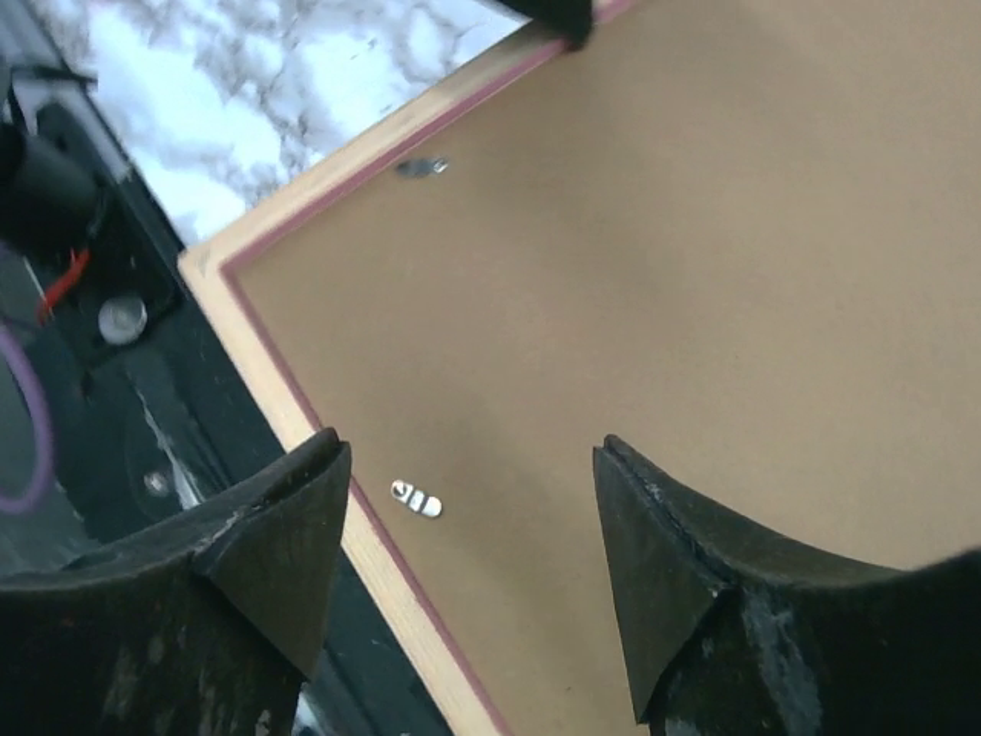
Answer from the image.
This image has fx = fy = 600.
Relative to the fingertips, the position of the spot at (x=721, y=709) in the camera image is lower.
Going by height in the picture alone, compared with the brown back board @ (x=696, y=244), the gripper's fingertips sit lower.
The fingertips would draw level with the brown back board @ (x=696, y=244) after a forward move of 12.9 centimetres.
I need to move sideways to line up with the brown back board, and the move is 9.4 centimetres right.
